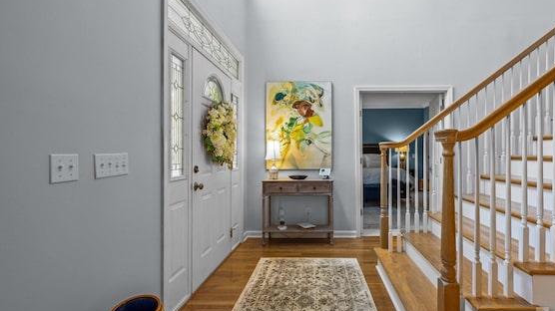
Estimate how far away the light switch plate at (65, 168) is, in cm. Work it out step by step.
Edges: (64, 153), (64, 182)
Actual span ≈ 11.5 cm
Apparent span = 182 − 153 = 29 px
Focal length ≈ 310 px
Distance from the camera = focal length × actual span ÷ apparent span = 310 × 11.5 ÷ 29 = 122.9 cm
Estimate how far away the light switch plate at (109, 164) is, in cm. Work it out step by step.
Edges: (94, 165), (128, 165)
Actual span ≈ 17.2 cm
Apparent span = 128 − 94 = 34 px
Distance from the camera = focal length × actual span ÷ apparent span = 310 × 17.2 ÷ 34 = 156.8 cm
